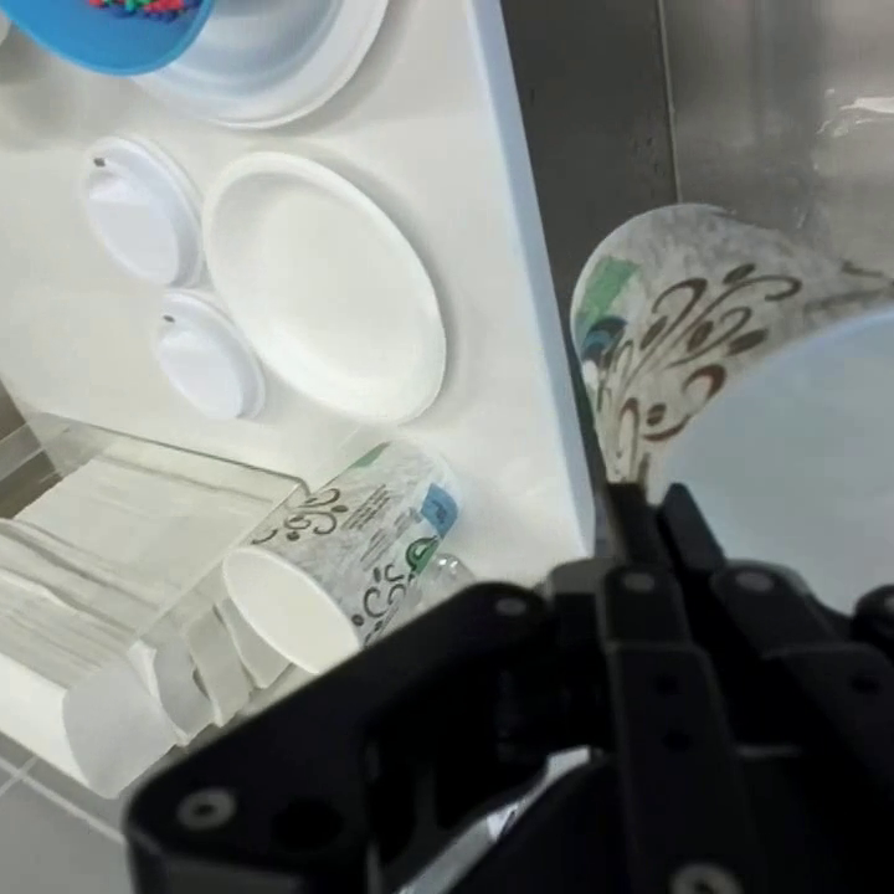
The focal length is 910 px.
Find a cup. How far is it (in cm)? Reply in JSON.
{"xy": [320, 575], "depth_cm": 42.1}
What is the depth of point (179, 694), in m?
0.539
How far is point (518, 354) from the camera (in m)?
0.418
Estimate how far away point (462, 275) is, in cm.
40.5
